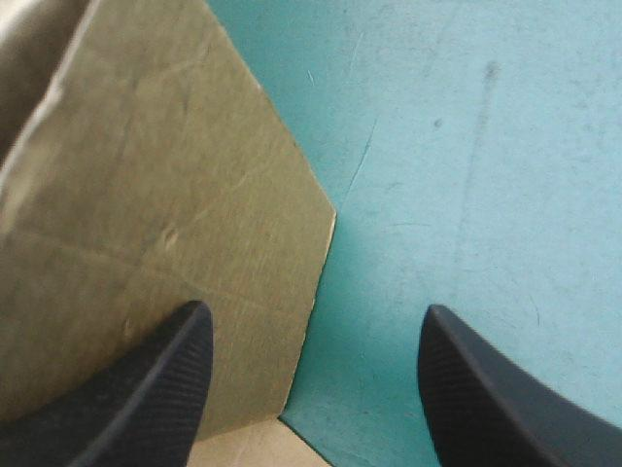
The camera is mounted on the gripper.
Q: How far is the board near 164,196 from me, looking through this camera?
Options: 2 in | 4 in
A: 4 in
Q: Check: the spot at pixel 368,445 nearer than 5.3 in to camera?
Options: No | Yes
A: No
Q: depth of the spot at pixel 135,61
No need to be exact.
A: 3 in
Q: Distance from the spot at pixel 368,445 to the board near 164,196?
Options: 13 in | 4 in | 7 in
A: 7 in
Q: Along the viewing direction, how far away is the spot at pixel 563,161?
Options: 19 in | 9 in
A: 9 in
